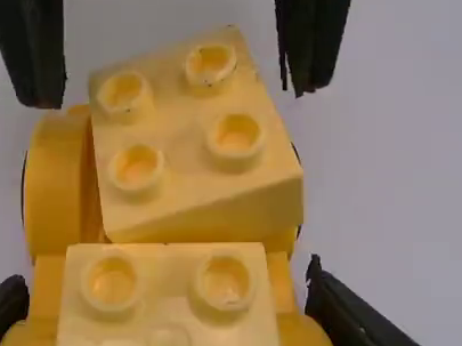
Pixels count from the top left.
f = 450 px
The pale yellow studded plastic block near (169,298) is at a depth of 2.6 inches.
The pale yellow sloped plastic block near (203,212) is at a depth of 2.8 inches.
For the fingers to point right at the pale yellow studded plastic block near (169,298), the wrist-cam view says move up.
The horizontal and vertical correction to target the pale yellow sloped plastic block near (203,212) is 0.2 inches to the right and 1.2 inches up.
